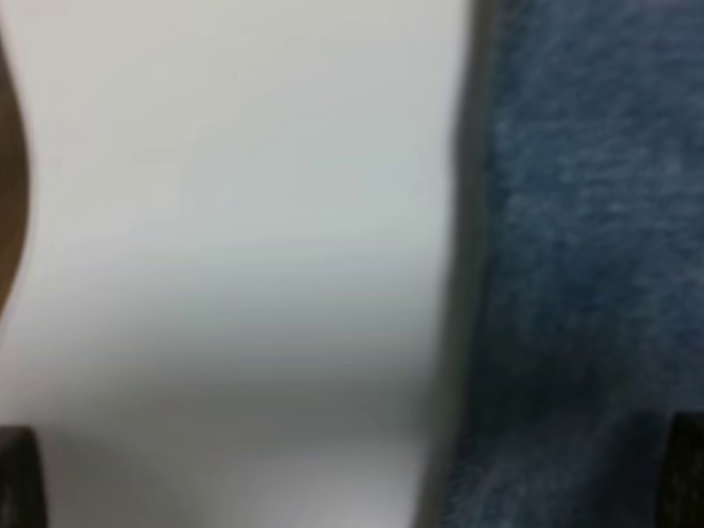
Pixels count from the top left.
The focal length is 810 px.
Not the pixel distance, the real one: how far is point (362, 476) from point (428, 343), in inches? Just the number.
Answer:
0.9
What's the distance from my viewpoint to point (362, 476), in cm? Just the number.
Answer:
12.2
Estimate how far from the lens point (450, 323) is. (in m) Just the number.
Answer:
0.116
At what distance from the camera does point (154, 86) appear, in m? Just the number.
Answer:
0.103
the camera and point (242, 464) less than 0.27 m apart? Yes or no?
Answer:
yes
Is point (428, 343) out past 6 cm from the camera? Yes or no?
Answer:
yes
